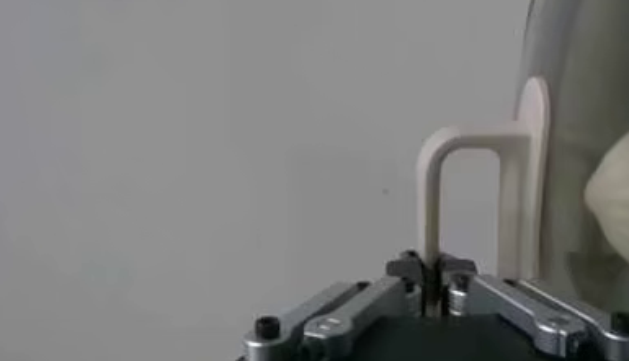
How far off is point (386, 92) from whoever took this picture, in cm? about 52.0 centimetres
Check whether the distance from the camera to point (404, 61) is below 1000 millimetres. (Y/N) Y
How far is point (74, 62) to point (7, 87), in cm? about 7.3 centimetres
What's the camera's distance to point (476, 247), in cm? about 54.8 centimetres
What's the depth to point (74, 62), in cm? about 56.2 centimetres
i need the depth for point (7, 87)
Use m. about 0.578 metres
